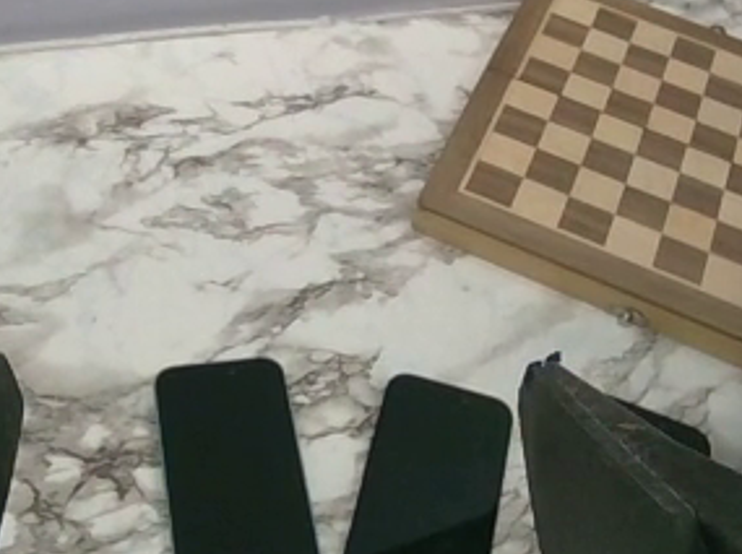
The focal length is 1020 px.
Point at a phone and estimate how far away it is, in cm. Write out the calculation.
Pixel: (238, 498)
Endpoints: (167, 507), (306, 490)
Size in pixels = √((306 − 167)² + (507 − 490)²) = 140 px
Physical size ≈ 7.0 cm
Depth = focal length × physical size ÷ size in pixels = 1020 × 7.0 ÷ 140 = 51.0 cm
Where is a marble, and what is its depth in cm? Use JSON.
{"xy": [144, 209], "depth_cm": 62.8}
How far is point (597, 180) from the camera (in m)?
0.657
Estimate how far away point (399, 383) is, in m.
0.561
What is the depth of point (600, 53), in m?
0.740
